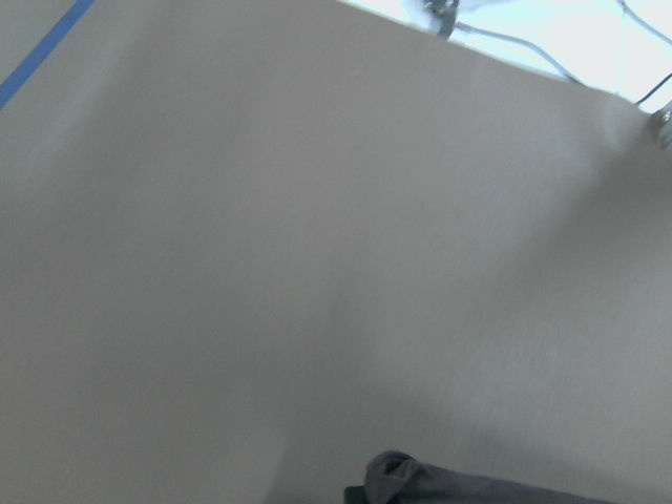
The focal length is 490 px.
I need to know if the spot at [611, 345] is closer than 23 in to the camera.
yes
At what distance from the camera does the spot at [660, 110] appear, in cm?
About 33.4 cm from the camera.
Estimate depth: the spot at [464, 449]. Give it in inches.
8.6 in from the camera.
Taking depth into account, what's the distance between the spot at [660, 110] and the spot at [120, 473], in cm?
Looks like 38.7 cm.
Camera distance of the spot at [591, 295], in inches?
Roughly 10.3 in from the viewpoint.
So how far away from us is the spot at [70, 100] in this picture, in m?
Close to 0.264 m.
